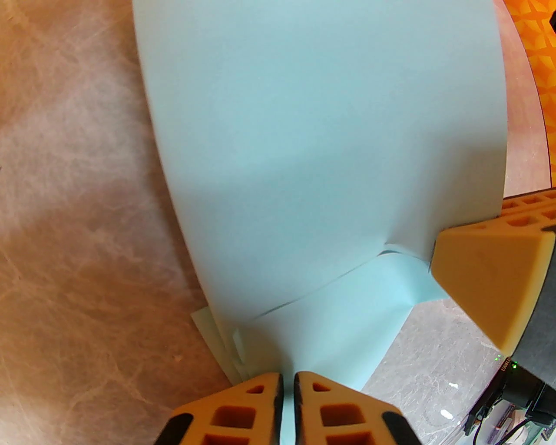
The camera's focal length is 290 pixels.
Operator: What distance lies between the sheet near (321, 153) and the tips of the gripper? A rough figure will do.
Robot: Around 71 mm, I'd say.
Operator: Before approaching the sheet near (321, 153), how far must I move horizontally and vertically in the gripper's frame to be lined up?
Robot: Move the gripper 17 mm right and 67 mm up.
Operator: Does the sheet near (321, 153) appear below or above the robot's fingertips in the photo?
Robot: In the photo, the sheet near (321, 153) is above the robot's fingertips.
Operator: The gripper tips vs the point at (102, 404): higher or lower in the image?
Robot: The gripper tips are higher in the image.
